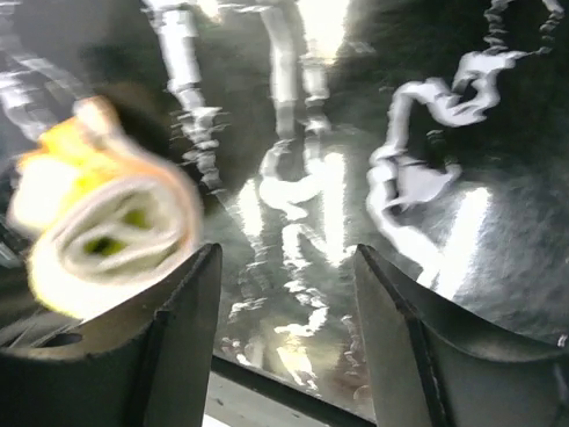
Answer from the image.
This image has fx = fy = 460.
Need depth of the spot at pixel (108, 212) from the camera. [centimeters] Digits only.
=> 16.3
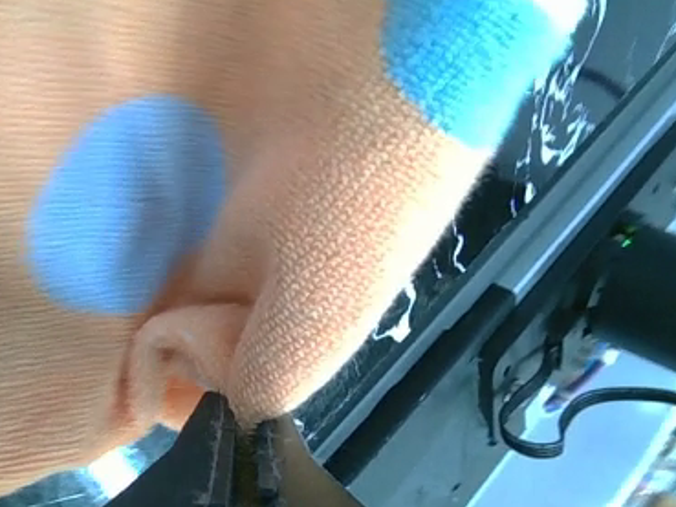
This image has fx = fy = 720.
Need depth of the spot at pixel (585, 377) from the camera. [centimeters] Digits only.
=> 41.2
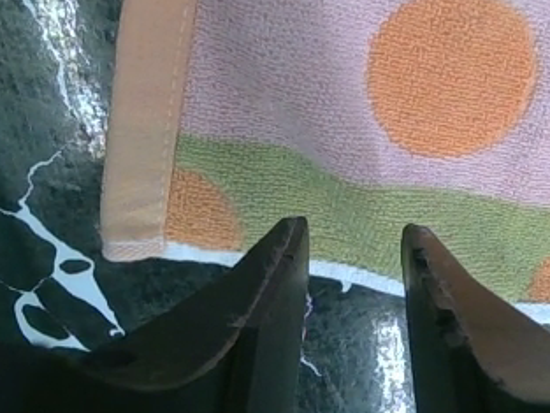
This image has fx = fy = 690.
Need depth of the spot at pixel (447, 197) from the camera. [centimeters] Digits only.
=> 18.3
